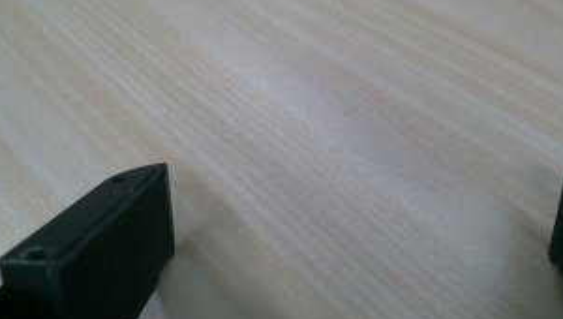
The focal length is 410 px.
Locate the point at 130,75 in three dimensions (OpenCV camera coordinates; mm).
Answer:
(-45, -25, 127)

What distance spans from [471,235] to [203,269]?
6.5cm

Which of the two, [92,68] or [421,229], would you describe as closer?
[421,229]

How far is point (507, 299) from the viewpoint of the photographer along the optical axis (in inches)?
3.52

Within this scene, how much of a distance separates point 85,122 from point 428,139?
9.7 centimetres

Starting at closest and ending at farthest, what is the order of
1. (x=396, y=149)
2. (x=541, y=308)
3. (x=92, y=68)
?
(x=541, y=308), (x=396, y=149), (x=92, y=68)

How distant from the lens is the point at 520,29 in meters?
0.12

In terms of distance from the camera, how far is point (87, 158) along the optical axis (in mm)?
115

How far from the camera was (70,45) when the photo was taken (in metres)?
0.13

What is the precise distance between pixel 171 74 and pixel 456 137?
8.5 centimetres

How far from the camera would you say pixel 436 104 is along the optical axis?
0.372ft

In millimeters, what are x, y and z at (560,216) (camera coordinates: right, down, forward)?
(58, 12, 79)

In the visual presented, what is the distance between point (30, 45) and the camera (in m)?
0.14

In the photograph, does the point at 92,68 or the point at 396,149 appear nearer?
the point at 396,149

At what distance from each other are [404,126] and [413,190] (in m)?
0.02

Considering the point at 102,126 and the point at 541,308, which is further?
the point at 102,126

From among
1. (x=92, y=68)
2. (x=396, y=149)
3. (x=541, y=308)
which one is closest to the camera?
(x=541, y=308)

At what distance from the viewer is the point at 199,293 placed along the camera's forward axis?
97 millimetres

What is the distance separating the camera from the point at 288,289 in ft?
0.31

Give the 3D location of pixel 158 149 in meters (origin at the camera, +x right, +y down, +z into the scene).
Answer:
(-0.033, -0.003, 0.115)

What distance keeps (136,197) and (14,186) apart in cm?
6.4

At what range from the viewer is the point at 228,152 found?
11.2cm

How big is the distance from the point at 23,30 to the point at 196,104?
0.07 meters
